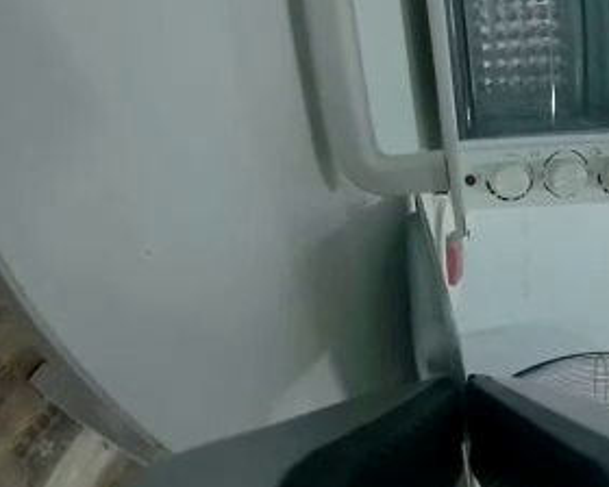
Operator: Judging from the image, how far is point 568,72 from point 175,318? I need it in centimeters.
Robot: About 47.2 cm.
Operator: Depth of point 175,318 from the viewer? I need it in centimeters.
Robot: About 9.7 cm.
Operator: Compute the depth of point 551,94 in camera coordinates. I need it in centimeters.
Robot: About 31.9 cm.
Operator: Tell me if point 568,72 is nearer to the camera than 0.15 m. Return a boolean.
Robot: False
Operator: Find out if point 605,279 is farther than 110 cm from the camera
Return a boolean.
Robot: False
